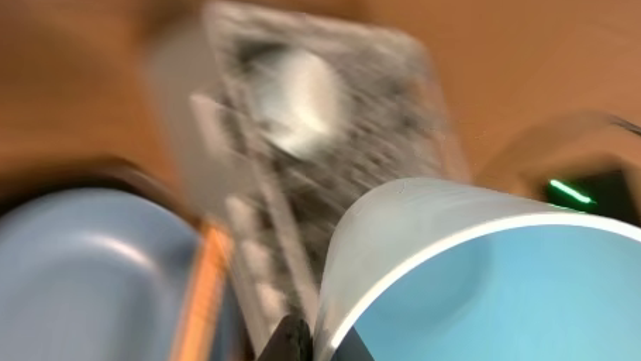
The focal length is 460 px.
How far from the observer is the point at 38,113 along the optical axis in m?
0.339

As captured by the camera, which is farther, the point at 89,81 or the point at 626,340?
the point at 89,81

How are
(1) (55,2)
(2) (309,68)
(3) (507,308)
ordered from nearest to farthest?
(3) (507,308)
(1) (55,2)
(2) (309,68)

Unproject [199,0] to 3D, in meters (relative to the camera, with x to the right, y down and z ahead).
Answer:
(-0.140, -0.206, 0.519)

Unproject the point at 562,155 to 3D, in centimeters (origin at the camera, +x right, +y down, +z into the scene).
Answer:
(40.0, -4.1, 76.4)

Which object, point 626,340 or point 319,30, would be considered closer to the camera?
point 626,340

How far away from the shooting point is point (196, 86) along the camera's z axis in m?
0.392

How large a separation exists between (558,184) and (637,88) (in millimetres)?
514

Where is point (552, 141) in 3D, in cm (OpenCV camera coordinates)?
(38.5, -6.5, 76.6)

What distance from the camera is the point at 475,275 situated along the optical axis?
149 mm

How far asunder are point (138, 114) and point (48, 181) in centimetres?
10.7

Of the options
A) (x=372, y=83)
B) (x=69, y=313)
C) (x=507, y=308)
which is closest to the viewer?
(x=507, y=308)

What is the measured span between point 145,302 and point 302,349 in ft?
1.059

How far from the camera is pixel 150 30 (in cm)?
44.8

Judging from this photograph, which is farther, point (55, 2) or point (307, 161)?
point (307, 161)

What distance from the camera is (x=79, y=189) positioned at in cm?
34.9

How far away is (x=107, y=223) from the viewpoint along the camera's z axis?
33.7 cm

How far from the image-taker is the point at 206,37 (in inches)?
14.87

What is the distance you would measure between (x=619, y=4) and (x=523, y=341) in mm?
765

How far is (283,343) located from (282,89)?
39.2 centimetres

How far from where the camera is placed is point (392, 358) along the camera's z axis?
14.4cm

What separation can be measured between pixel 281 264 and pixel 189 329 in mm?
97

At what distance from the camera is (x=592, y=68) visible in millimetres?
730
